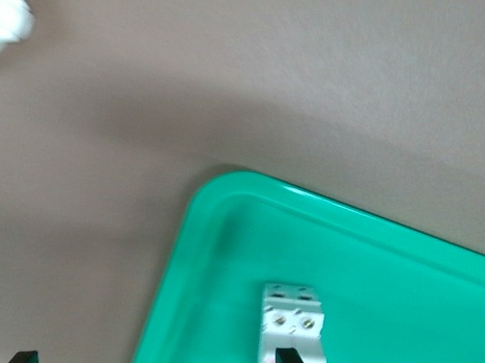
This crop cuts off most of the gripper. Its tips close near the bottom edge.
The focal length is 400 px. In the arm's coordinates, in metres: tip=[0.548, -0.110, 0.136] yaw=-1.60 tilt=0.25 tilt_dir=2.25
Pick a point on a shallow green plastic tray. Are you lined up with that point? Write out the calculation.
Shallow green plastic tray: pixel (417, 333)
Spot straight below the gripper: (197, 252)
Offset right in the image: about 0.155 m
Offset up in the image: about -0.064 m
Image right, in the arm's axes = (cos(yaw), sin(yaw)) = (cos(-1.60), sin(-1.60)) = (-0.029, -1.000)
Image up, in the arm's axes = (-sin(yaw), cos(yaw)) = (1.000, -0.029)
Move = offset right * image right + offset up * image up = 0.155 * (-0.029, -1.000) + (-0.064) * (1.000, -0.029) = (-0.068, -0.153) m
Target = tip + move = (0.548, -0.110) + (-0.068, -0.153) = (0.480, -0.263) m
Distance to move = sqrt((-0.068)^2 + (-0.153)^2) = 0.167 m
Lined up (within 0.02 m)? 0.167 >= 0.02, so no
